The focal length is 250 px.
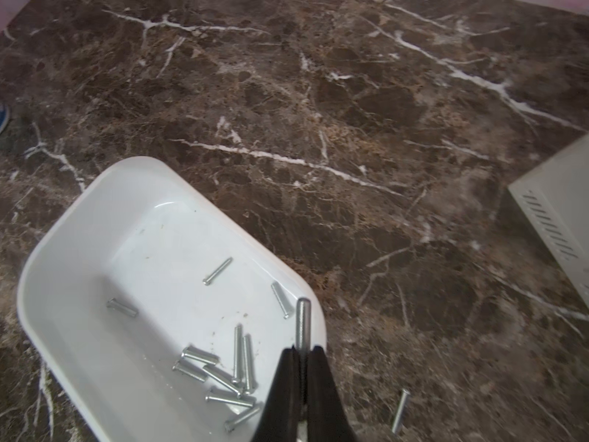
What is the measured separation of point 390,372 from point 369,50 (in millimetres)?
329

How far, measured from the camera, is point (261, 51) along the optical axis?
1.074 ft

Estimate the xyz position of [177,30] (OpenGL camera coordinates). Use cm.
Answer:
(-16.8, 25.5, -36.0)

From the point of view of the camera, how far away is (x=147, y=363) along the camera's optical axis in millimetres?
235

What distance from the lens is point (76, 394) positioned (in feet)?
0.582

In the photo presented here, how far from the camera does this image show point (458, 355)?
207mm

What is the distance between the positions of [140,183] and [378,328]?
26.2 centimetres

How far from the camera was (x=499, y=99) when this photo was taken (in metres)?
0.262

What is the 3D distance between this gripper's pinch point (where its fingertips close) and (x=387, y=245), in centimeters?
17.1

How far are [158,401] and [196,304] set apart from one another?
0.256 feet

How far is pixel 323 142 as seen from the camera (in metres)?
0.278

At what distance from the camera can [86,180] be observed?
1.021ft

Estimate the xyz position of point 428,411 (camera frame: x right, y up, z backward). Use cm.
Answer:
(10.9, -14.4, -20.0)

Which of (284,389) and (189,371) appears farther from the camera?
(189,371)

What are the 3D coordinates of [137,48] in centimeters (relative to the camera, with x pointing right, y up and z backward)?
(-22.7, 23.3, -36.2)

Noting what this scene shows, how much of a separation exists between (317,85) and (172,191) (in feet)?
0.675

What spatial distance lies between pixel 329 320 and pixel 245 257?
0.328ft

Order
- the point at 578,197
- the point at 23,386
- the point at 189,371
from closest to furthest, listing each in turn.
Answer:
the point at 578,197 < the point at 189,371 < the point at 23,386

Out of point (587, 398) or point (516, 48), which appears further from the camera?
point (516, 48)

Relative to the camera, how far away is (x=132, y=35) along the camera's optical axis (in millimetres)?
370

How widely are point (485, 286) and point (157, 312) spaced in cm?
31.1

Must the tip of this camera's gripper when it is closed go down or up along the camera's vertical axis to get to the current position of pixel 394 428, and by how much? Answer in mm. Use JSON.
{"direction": "down", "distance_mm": 106}

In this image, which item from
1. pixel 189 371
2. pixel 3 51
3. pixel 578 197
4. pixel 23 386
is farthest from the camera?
pixel 3 51

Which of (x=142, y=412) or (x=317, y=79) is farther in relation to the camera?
(x=317, y=79)

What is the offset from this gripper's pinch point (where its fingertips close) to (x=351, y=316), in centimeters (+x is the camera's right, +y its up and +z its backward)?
(5.0, -3.0, -13.2)

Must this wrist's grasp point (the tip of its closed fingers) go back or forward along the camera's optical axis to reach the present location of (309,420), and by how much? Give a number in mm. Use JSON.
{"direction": "back", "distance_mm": 31}

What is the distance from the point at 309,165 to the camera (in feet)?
0.897
